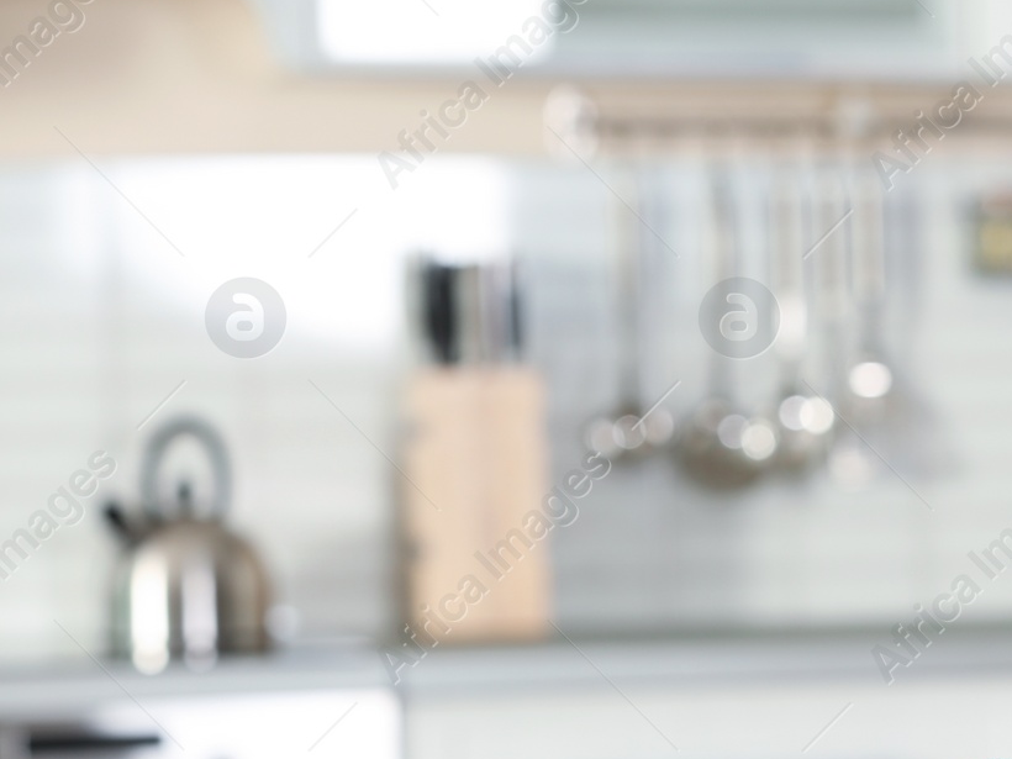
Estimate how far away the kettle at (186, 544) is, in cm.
632.1
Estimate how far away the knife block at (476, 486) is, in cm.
675.7
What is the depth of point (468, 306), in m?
6.894
